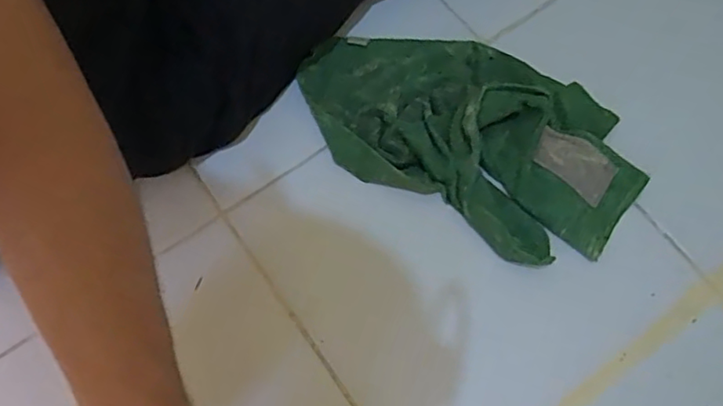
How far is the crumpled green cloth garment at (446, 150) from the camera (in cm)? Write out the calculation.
Opposite edges: (318, 47), (623, 215)
Physical size ≈ 30.7 cm
Size in the image = √((623 − 318)² + (215 − 47)²) = 348 px
Focal length ≈ 610 px
Distance = focal length × physical size ÷ size in the image = 610 × 30.7 ÷ 348 = 53.8 cm
